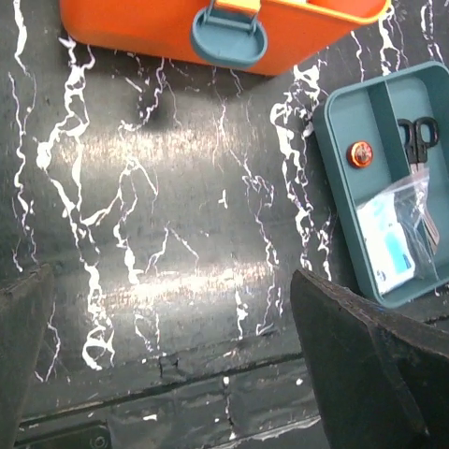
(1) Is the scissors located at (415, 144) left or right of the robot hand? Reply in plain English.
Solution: For the scissors located at (415, 144), it's right.
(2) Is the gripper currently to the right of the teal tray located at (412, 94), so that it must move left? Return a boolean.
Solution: false
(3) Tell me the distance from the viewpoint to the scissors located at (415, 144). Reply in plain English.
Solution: About 42.0 cm from the camera.
